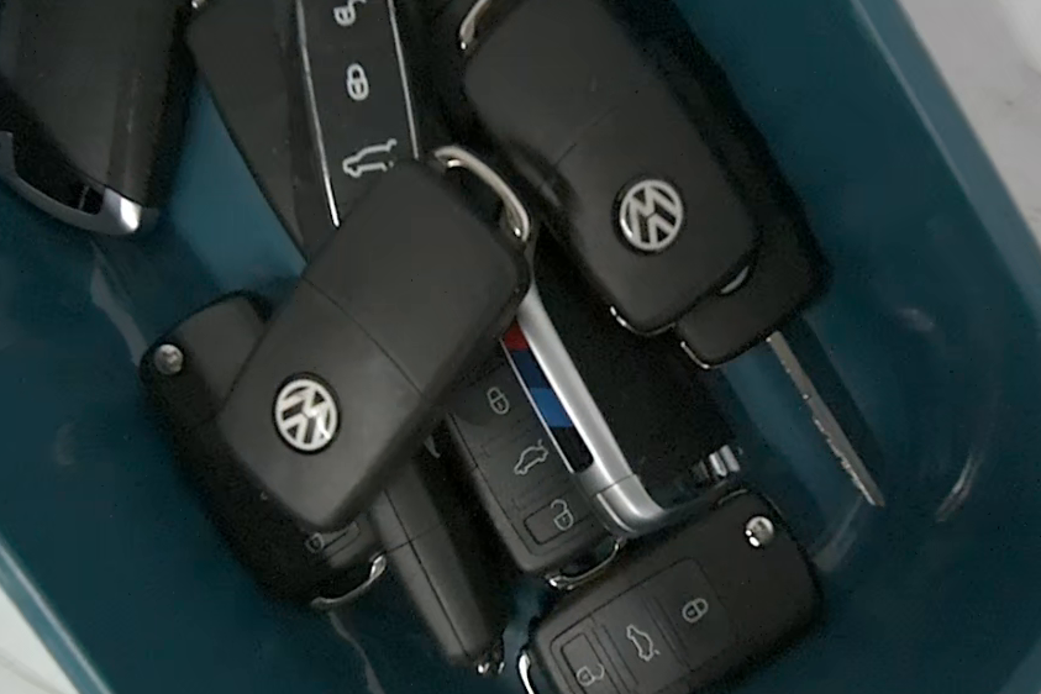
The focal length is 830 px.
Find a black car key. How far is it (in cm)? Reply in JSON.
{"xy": [697, 608], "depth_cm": 18.1}
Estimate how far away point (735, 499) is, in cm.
18.1
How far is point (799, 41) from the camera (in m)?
0.144
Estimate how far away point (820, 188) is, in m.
0.164
